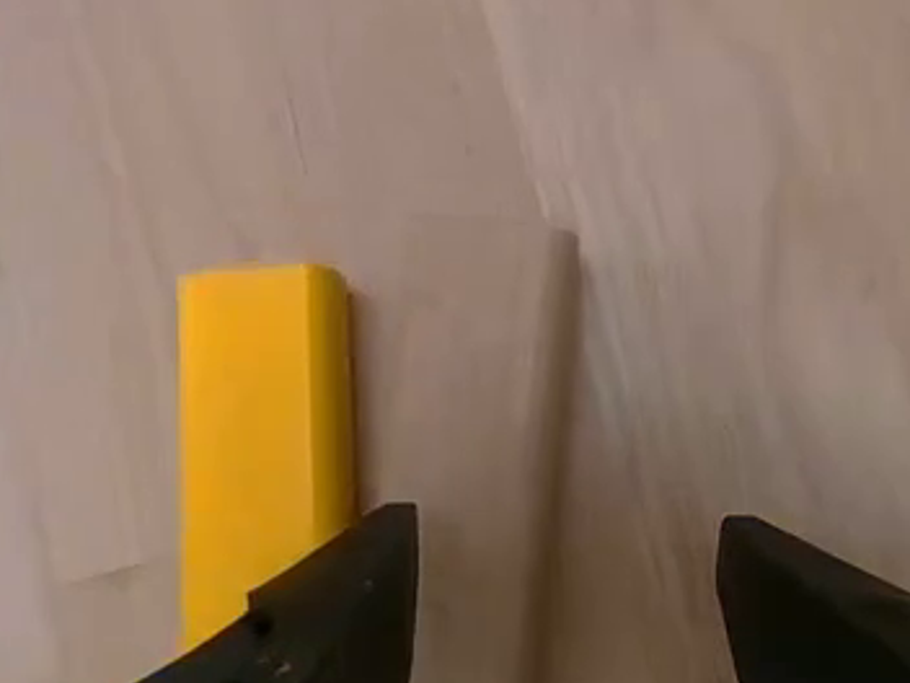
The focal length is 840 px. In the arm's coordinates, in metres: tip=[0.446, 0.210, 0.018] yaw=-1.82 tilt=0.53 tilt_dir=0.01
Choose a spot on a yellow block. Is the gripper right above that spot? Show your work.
Yellow block: pixel (262, 438)
Where the gripper would land: (599, 551)
Error right in the picture: about -0.047 m
Error up in the picture: about 0.016 m
Picture right, in the arm's axes = (cos(yaw), sin(yaw)) = (cos(-1.82), sin(-1.82)) = (-0.247, -0.969)
Picture up, in the arm's axes = (-sin(yaw), cos(yaw)) = (0.969, -0.247)
Move = error right * picture right + error up * picture up = -0.047 * (-0.247, -0.969) + 0.016 * (0.969, -0.247) = (0.027, 0.042) m
Target = tip + move = (0.446, 0.210) + (0.027, 0.042) = (0.473, 0.252) m
Distance to move = sqrt(0.027^2 + 0.042^2) = 0.050 m
Lined up (within 0.02 m)? 0.050 >= 0.02, so no
